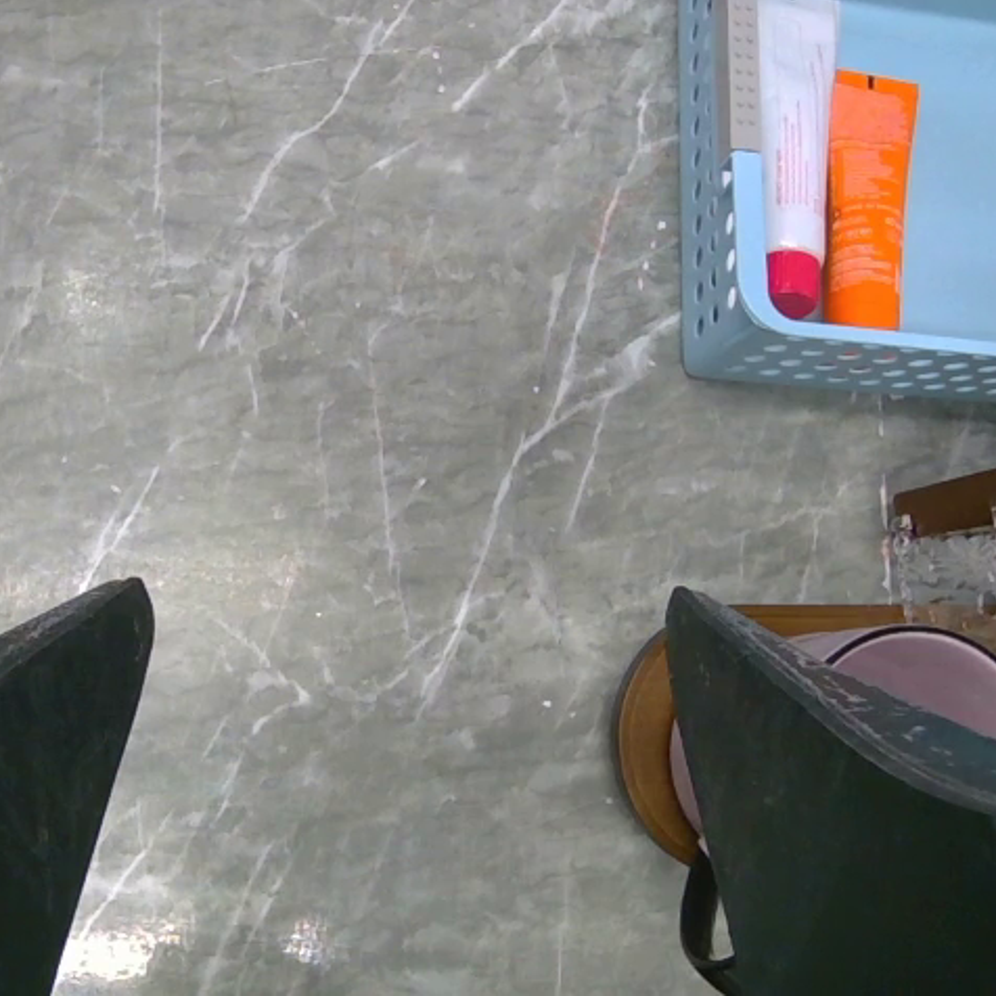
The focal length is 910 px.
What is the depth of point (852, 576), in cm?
38.1
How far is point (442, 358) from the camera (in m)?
0.367
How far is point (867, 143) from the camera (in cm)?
39.2
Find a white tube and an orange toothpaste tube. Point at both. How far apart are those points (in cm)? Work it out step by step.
White tube: pixel (798, 243), depth ≈ 36.7 cm
Orange toothpaste tube: pixel (871, 101), depth ≈ 40.3 cm
Gap in the image plane ≈ 8.9 cm
Depth gap = 40.3 - 36.7 = 3.6 cm
Total distance = √(gap in the image plane² + depth gap²) = √(8.9² + 3.6²) = 9.6 cm
